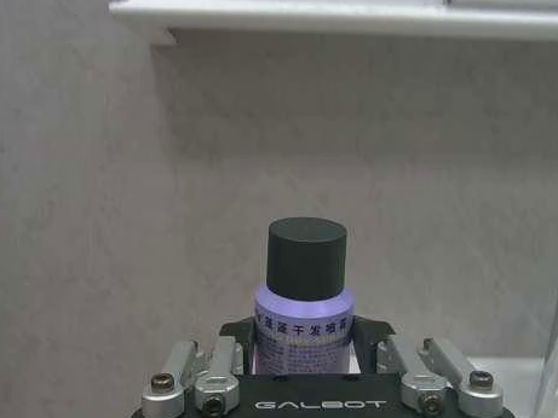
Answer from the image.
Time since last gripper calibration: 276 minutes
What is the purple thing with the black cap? It is a bottle with Chinese writing on it.
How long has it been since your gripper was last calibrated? It has been 276 minutes since my gripper was last calibrated.
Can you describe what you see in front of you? A purple bottle with Chinese writing and a black cap is between the fingers of my gripper. Behind it is a plain greyish wall, with a white shelf edge above. The gripper has silver linkages and a black body.
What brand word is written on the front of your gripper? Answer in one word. GALBOT
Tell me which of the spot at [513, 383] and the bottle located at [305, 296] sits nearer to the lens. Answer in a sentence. The bottle located at [305, 296] is in front.
